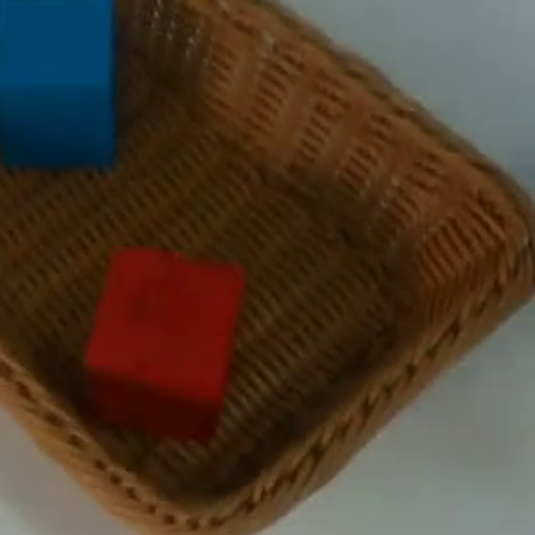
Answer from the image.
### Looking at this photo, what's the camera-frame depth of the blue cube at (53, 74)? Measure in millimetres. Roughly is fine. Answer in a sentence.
The camera sees the blue cube at (53, 74) at a depth of 450 mm.

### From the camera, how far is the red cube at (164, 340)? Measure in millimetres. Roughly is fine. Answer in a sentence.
From the lens, the red cube at (164, 340) is about 399 mm away.

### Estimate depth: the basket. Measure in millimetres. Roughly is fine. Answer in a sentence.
The distance between the lens and the basket is 429 mm.

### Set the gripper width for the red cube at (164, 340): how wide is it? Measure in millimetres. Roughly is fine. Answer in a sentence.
The width across the red cube at (164, 340) works out to 48 mm.

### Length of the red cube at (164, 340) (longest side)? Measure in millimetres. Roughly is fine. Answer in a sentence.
Along its longest axis, the red cube at (164, 340) measures 70 mm.

